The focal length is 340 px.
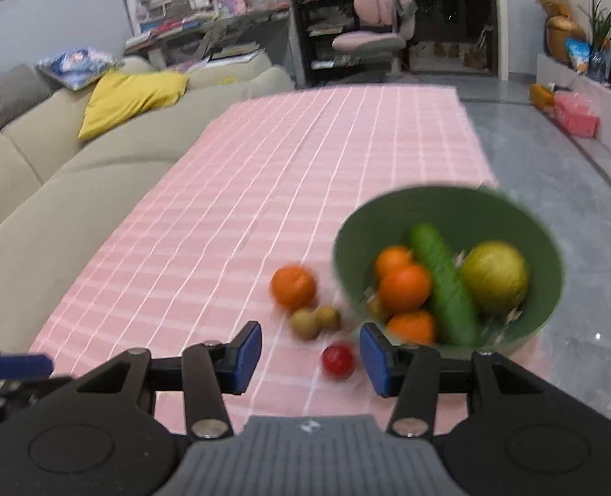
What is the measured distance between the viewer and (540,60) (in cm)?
182.4

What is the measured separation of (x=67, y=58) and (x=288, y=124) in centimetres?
124.6

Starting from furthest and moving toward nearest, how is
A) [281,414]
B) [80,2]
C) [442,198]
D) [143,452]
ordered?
[80,2] → [442,198] → [281,414] → [143,452]

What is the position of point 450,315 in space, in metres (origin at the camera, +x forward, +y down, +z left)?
(0.246, 0.053, -0.113)

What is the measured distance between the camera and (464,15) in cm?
288.4

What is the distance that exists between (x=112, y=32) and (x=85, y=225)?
166.9 cm

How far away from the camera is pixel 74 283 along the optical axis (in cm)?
44.9

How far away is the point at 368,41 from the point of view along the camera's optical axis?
5.934 ft

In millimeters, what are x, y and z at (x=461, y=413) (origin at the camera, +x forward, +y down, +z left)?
(225, 130, -122)

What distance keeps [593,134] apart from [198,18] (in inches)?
87.20

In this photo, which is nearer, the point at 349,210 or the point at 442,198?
the point at 442,198

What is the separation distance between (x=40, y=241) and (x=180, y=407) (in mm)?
586

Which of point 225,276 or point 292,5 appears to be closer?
point 225,276

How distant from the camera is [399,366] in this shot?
96 millimetres

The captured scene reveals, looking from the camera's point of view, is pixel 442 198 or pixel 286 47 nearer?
pixel 442 198

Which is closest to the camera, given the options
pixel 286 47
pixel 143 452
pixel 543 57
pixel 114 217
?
pixel 143 452

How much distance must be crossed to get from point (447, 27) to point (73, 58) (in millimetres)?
3691

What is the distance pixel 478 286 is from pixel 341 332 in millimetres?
131

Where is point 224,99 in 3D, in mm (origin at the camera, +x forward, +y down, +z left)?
(1112, -528, 289)

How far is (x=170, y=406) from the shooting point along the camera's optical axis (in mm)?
274

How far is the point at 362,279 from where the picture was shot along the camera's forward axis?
0.316m

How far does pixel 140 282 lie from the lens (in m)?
0.421

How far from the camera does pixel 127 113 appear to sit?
1146mm
